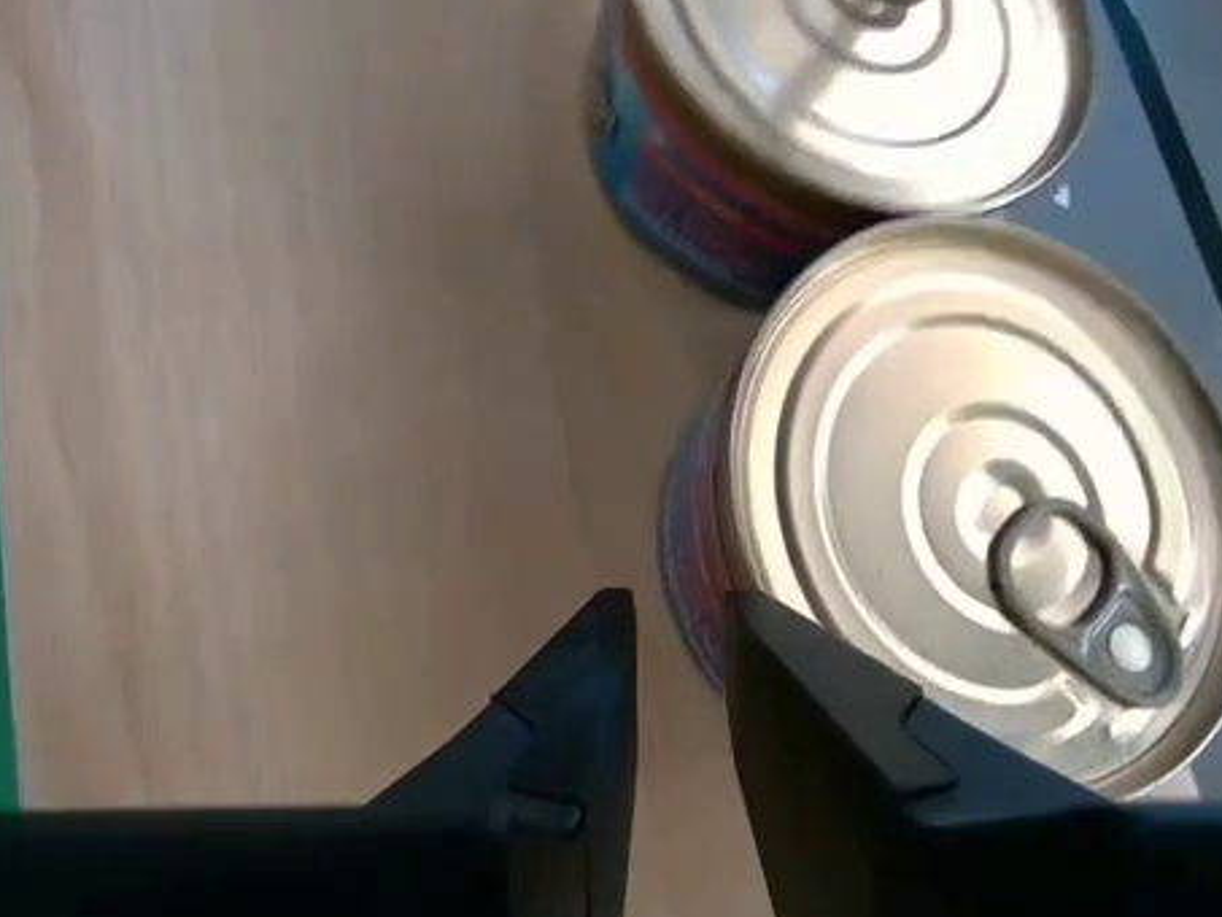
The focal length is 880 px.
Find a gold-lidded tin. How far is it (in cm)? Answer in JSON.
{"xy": [813, 109], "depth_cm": 13.3}
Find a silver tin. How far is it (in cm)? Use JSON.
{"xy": [902, 93], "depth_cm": 13.8}
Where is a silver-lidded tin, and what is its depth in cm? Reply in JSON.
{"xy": [967, 392], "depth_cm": 13.0}
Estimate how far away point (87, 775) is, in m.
0.12
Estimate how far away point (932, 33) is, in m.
0.14
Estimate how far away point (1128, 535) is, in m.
0.13
